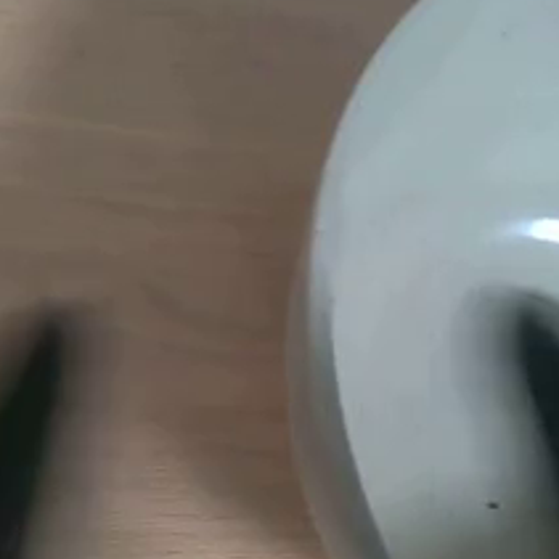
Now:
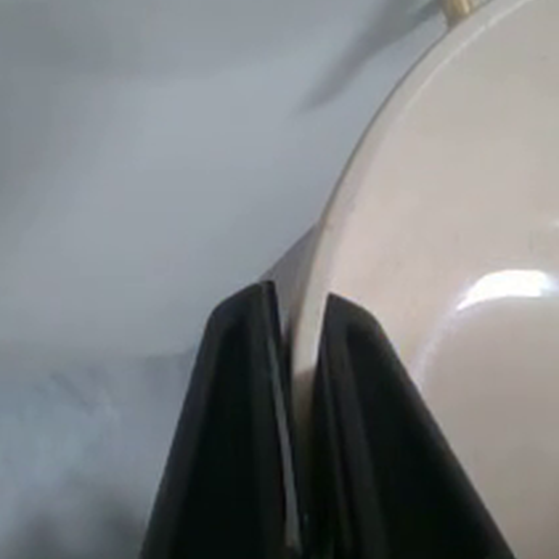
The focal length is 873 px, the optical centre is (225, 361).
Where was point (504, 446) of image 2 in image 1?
out of view
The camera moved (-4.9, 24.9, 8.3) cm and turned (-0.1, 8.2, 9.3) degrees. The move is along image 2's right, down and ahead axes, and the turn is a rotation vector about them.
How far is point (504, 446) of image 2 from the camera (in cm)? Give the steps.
Match in image 1: out of view, so can't triangulate
Depth ≈ 17.0 cm
